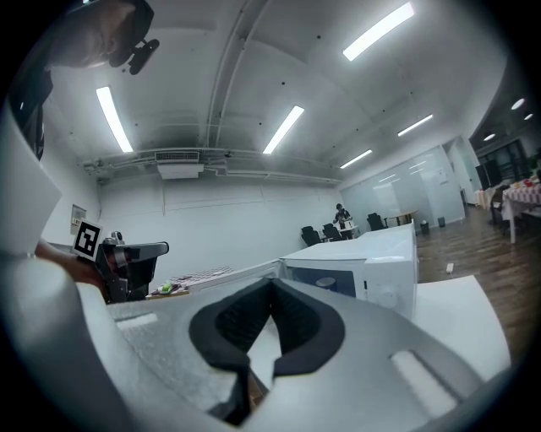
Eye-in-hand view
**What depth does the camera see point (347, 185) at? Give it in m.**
5.588 meters

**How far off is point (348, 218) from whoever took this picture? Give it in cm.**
389.3 centimeters

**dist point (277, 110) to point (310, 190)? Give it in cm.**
339.8 centimeters

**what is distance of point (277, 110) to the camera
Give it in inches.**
101.5 inches

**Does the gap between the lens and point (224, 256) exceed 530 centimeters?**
no

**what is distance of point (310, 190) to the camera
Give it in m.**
5.240 meters

